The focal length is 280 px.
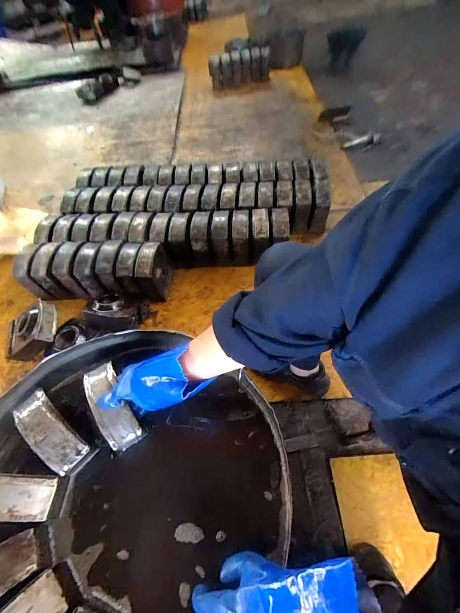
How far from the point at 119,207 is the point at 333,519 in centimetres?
119.3

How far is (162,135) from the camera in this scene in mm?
1562

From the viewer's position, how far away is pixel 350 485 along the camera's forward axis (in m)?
0.695

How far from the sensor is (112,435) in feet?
1.567

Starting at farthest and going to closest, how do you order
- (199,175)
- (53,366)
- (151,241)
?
(199,175)
(151,241)
(53,366)

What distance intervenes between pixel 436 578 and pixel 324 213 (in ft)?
3.271

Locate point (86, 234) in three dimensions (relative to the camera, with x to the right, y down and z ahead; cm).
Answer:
(-51.9, -26.0, 100.1)

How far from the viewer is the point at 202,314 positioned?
0.995 metres

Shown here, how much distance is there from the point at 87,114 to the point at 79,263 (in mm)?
1778

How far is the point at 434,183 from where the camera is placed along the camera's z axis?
175 millimetres

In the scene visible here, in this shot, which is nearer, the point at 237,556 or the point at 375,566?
the point at 237,556

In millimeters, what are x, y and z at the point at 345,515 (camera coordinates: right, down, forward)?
(278, 504, 666)

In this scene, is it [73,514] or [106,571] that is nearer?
[106,571]

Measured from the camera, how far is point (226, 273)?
1.066 meters

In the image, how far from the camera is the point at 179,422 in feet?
1.952

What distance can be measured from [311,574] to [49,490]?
0.401m

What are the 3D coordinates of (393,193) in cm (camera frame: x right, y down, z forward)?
(11.9, -8.2, 20.1)

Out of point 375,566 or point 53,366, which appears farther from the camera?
point 375,566

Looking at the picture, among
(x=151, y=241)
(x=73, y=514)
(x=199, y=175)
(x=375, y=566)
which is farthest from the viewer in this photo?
(x=199, y=175)

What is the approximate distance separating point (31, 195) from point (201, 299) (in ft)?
3.902

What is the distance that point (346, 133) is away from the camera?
1.397 meters

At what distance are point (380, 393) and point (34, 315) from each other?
1.007 metres

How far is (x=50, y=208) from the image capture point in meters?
1.406
